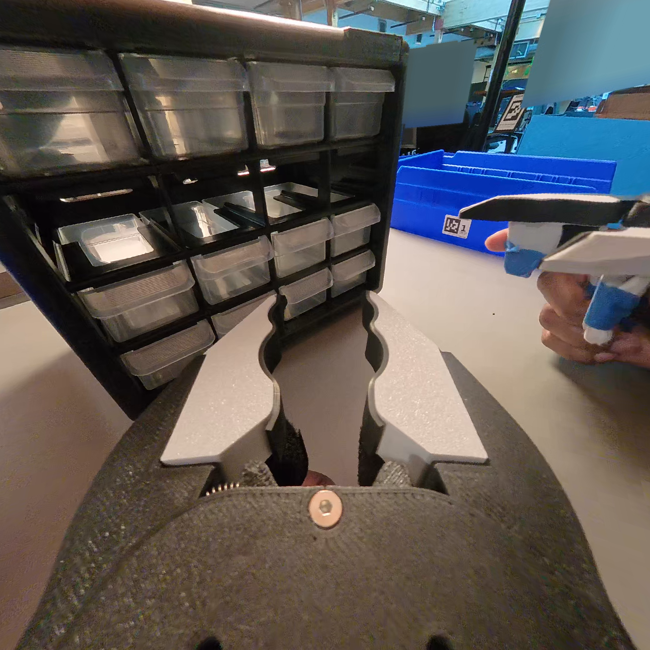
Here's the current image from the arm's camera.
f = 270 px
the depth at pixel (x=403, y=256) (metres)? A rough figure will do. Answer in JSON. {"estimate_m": 0.41}
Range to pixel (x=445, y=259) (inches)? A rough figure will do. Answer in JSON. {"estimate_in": 16}
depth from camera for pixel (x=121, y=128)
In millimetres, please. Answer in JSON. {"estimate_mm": 126}
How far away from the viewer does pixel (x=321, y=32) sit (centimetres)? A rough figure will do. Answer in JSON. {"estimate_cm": 15}
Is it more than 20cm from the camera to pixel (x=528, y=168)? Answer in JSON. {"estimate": true}
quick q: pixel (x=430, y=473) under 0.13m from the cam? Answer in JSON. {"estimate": true}
